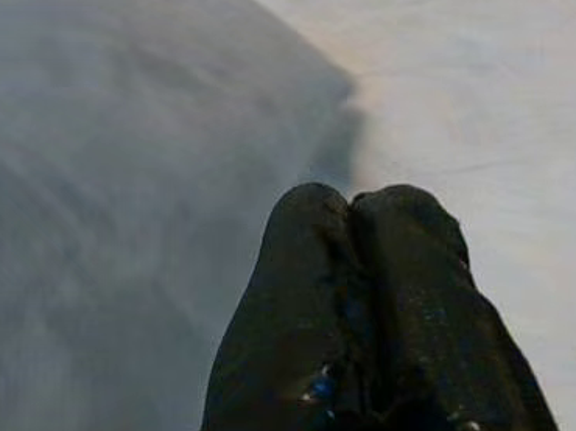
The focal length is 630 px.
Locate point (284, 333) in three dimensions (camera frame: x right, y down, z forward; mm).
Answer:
(0, 12, 65)

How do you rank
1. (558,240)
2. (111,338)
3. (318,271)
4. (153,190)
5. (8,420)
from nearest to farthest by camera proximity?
(318,271), (8,420), (111,338), (153,190), (558,240)

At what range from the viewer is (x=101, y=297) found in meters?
0.187

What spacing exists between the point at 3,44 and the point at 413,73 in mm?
312

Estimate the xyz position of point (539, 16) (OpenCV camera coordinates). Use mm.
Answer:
(196, -155, 478)

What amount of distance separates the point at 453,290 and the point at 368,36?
47.9cm

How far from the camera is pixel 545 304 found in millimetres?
286

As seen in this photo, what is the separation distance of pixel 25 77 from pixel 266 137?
0.339ft

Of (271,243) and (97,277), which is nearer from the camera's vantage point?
(271,243)

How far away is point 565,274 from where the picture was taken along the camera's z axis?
0.295 m

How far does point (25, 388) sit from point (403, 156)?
0.904ft

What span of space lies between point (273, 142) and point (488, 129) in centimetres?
17.2

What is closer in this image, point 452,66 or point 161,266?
point 161,266

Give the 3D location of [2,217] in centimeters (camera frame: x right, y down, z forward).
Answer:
(-8.0, 0.0, 17.8)

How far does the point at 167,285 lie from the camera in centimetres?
20.4

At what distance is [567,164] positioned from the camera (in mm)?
349

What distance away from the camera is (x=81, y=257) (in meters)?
0.188

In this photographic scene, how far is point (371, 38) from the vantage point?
0.516m

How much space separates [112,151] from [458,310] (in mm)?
170

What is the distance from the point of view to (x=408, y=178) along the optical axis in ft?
1.214

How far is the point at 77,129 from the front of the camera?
209mm

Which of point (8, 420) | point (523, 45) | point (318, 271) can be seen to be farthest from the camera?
point (523, 45)

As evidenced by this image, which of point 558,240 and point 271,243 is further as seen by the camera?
point 558,240
